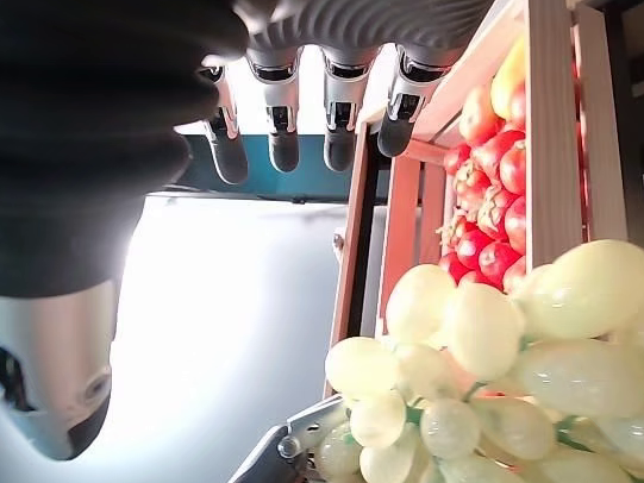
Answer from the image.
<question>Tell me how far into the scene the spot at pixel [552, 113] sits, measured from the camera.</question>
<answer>464 mm</answer>
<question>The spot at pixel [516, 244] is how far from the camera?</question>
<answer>481 mm</answer>
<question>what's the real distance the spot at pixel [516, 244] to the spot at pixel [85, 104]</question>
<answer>512 mm</answer>
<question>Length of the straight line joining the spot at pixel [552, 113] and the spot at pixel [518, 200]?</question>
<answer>103 mm</answer>
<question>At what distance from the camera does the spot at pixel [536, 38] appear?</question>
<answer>499 mm</answer>
